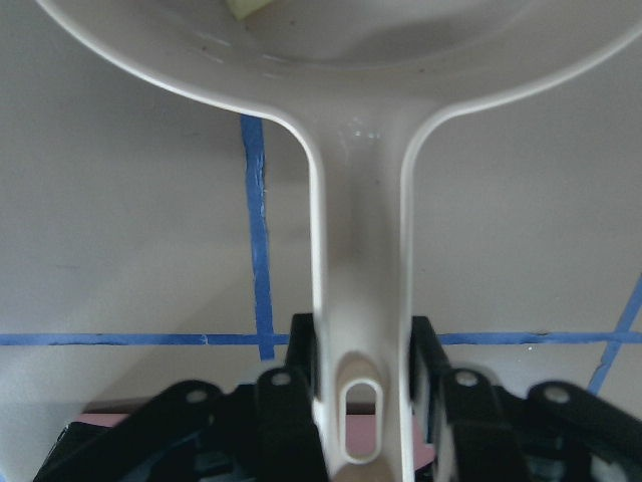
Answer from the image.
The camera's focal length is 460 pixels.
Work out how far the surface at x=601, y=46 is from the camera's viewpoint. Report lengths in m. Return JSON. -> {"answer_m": 0.135}
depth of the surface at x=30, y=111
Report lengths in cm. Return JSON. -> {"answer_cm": 21.7}
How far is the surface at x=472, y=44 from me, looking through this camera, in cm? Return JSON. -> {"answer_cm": 18.0}
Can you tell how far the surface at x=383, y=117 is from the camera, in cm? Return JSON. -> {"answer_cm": 14.8}
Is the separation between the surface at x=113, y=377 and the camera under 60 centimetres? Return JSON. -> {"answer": true}
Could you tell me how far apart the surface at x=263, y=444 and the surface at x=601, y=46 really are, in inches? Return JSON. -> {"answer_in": 5.5}
